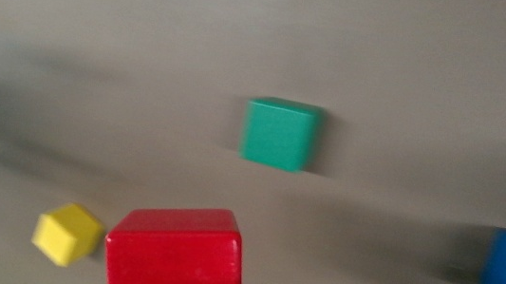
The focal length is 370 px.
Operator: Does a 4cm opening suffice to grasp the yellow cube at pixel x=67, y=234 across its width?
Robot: No
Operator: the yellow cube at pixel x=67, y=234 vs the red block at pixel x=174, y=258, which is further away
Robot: The farther one is the yellow cube.
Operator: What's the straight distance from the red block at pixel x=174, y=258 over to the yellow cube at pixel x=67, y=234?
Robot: 32.4cm
